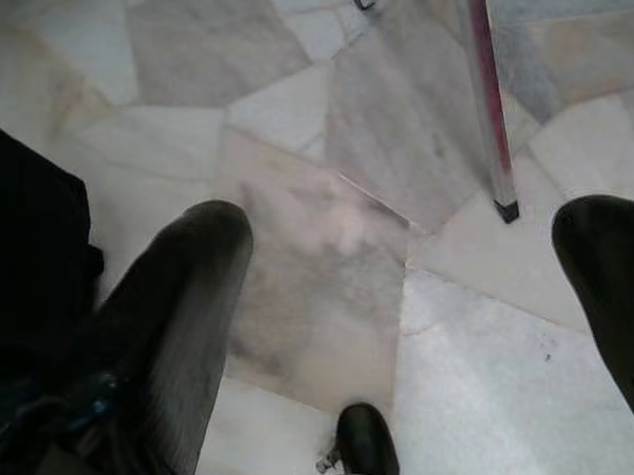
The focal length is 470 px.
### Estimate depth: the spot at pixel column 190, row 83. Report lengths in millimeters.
763 mm

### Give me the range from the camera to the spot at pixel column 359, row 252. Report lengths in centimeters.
65.1 cm

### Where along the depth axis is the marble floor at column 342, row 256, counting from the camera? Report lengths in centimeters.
65.4 cm

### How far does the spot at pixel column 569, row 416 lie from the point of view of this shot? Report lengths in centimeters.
57.7 cm

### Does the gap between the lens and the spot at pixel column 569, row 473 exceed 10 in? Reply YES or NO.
YES

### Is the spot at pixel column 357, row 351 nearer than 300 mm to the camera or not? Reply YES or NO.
NO

